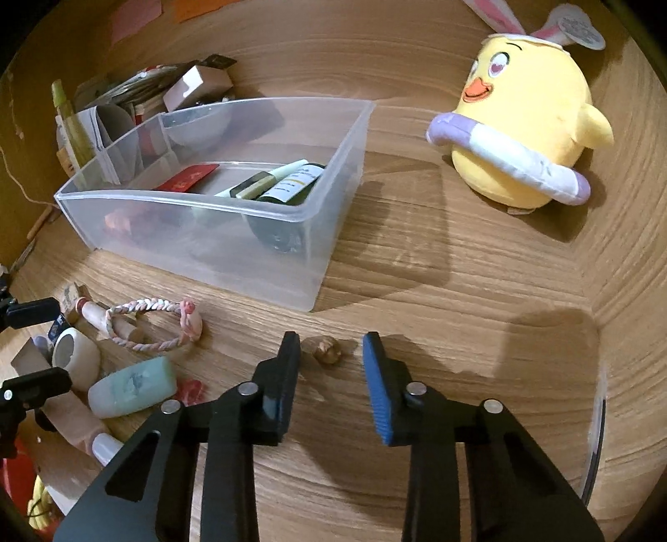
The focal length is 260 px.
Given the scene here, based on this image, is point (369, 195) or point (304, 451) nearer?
point (304, 451)

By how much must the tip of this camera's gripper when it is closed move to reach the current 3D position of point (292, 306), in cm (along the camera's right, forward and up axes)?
(-2.1, 1.3, 2.0)

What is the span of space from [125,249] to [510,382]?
11.25 inches

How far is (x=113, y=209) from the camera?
11.5 centimetres

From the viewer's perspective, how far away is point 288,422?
0.070m

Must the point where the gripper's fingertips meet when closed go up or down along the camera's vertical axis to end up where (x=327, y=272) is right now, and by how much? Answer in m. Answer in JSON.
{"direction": "up", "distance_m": 0.040}

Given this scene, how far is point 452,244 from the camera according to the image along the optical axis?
0.569 ft

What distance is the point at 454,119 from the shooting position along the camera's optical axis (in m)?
0.152

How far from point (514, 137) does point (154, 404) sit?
0.905 ft

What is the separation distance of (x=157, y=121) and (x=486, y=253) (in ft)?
1.213

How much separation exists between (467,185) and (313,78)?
0.232 meters

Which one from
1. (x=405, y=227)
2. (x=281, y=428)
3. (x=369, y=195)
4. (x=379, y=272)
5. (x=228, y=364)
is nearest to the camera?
(x=281, y=428)

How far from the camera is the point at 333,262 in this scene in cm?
16.4

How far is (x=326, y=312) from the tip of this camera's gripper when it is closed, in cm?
2.2

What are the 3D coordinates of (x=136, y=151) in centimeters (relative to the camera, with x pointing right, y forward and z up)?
(-21.7, 20.4, 14.1)

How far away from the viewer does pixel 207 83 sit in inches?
9.00

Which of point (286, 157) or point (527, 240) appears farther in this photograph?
point (286, 157)

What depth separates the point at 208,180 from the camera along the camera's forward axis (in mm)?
234

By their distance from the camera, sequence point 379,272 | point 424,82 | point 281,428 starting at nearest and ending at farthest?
point 281,428, point 379,272, point 424,82

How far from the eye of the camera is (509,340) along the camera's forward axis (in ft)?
0.410

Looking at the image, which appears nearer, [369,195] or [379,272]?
[379,272]

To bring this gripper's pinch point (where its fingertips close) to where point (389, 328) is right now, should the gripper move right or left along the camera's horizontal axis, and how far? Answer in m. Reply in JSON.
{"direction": "right", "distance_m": 0.032}

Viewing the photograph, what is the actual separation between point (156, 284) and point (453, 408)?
0.630 feet

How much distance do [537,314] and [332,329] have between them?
142mm

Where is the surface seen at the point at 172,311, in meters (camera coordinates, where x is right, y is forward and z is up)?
(-0.101, 0.143, -0.022)

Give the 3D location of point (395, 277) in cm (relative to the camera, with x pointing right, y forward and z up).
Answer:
(4.2, 15.7, 0.0)

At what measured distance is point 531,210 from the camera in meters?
0.176
